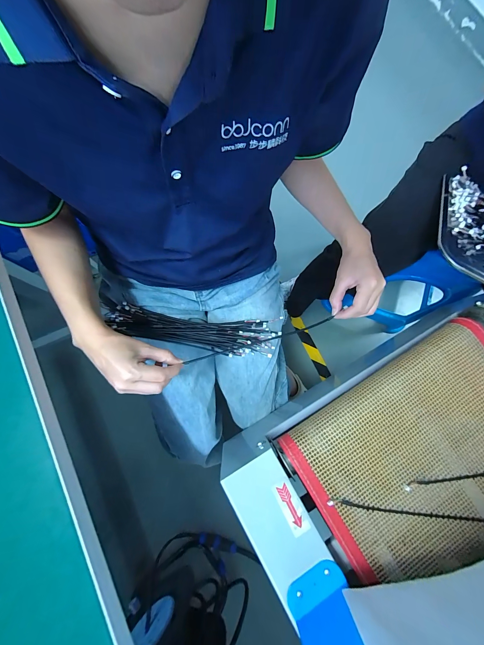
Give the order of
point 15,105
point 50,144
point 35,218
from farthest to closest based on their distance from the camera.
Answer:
1. point 35,218
2. point 50,144
3. point 15,105

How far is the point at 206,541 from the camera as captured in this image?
2.789ft

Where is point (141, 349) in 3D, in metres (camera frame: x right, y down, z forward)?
(-0.128, 0.035, 0.314)

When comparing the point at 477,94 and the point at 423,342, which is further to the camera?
the point at 477,94

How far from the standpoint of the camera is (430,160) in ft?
1.75

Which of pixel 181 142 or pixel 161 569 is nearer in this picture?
pixel 181 142

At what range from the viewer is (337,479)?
1.183 feet

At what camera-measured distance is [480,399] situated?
1.302ft

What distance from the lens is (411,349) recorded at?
0.43m

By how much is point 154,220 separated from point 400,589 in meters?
0.55

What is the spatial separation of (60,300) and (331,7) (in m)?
0.39

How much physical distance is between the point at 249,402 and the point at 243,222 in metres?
0.35

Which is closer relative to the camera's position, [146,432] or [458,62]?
[146,432]

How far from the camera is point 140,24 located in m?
0.16

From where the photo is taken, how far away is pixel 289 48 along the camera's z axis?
0.20 meters

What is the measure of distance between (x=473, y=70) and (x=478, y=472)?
2.08 metres

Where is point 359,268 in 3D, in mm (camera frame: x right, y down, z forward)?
(165, -77, 348)

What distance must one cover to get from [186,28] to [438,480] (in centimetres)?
58.9

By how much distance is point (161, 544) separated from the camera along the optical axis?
32.09 inches

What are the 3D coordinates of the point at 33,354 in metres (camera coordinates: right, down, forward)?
(-0.223, 0.034, 0.262)

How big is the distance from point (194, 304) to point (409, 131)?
2.04 metres

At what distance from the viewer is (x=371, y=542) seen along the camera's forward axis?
354 millimetres

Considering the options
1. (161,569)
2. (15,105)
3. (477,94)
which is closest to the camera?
(15,105)
